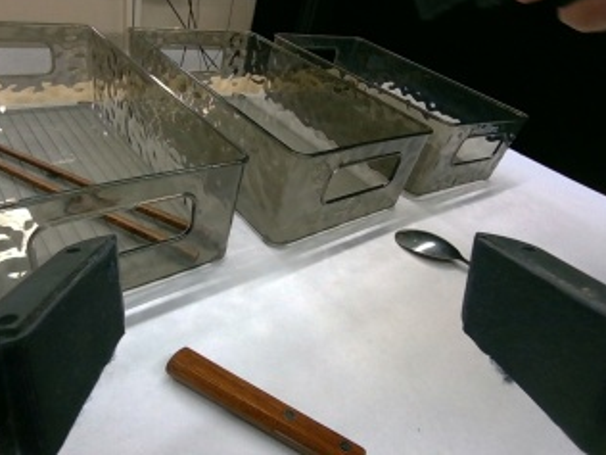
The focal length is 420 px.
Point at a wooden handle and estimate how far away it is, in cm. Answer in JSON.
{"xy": [261, 404], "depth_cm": 18.9}
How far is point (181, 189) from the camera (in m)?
0.22
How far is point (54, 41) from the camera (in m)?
0.38
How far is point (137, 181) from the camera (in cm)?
19.6
